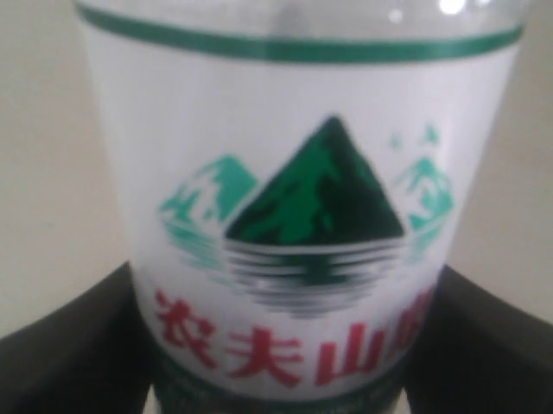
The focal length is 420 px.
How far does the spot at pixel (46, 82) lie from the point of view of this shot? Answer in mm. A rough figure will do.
about 369 millimeters

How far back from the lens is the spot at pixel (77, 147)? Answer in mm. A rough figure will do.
about 355 millimeters

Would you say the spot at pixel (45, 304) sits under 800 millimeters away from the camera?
yes

